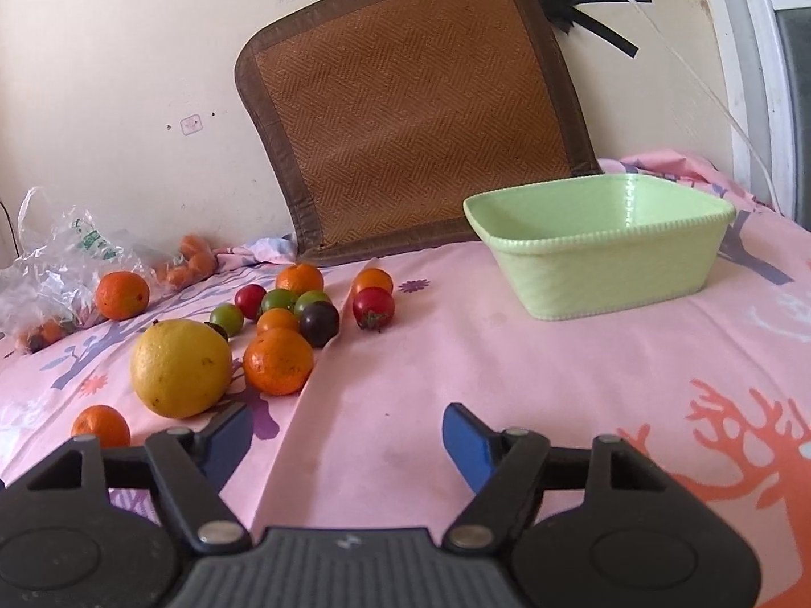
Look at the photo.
From the camera's angle, does the yellow fruit located at 179,362 head right if it's pushed at the small red fruit located at 372,306? yes
If this image were rotated a full 360 degrees, on which side of the small red fruit located at 372,306 would the yellow fruit located at 179,362 be, right or left? left
If the image were mirrored left to right before planning, on which side, left or right, would the green basket located at 578,247 appear? left
